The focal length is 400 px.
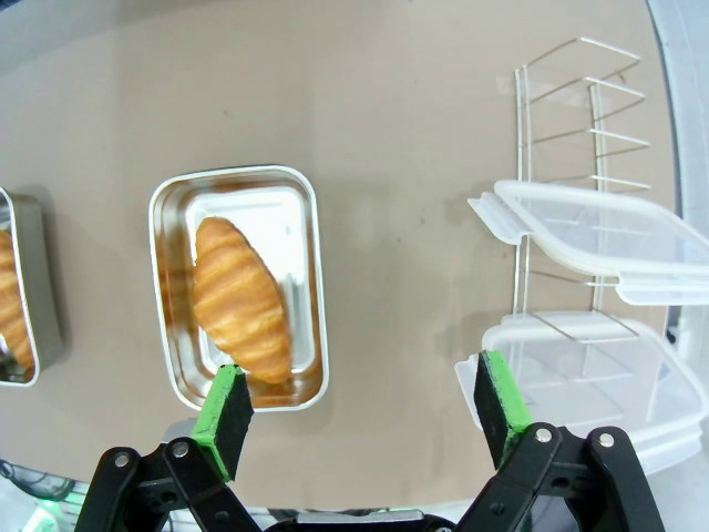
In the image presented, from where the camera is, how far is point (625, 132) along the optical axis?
33.4 cm

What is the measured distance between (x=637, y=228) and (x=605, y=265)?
0.369ft

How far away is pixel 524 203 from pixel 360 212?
0.134m

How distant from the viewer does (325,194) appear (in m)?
0.331

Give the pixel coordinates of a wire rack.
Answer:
[571, 111]

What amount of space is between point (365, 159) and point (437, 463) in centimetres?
30.2

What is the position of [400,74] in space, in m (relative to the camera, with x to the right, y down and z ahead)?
(0.040, -0.173, 0.319)

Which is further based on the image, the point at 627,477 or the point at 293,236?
the point at 293,236

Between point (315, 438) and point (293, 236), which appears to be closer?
point (293, 236)

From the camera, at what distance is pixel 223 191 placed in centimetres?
32.1

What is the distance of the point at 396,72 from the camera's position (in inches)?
12.56

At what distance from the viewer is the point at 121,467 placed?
0.256 feet

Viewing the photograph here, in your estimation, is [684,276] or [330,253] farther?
[330,253]

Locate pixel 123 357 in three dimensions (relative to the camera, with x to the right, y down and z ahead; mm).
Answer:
(-224, 80, 342)

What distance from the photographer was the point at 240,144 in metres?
0.321

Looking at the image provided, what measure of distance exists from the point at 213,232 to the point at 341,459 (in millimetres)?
244

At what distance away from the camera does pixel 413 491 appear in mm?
377

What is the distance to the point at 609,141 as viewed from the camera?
33.4 centimetres
